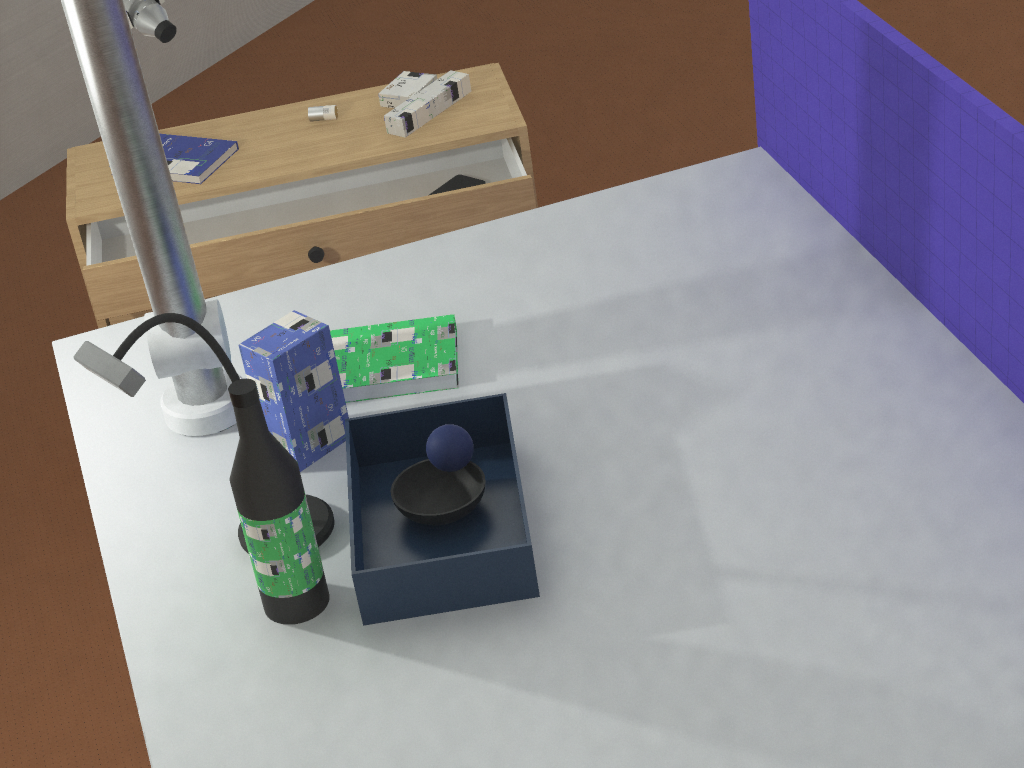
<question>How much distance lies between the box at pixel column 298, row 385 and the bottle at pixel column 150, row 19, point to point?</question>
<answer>roughly 0.69 metres</answer>
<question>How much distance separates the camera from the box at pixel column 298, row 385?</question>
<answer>roughly 2.34 metres</answer>
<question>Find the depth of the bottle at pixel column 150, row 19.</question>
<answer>roughly 2.72 metres</answer>
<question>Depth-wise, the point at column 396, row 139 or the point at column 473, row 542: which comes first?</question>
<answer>the point at column 473, row 542</answer>
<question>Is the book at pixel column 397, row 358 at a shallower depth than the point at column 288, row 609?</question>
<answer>no</answer>
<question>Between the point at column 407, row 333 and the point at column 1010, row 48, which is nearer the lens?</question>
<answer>the point at column 407, row 333</answer>
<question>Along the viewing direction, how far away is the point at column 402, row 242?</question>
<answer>roughly 3.25 metres</answer>
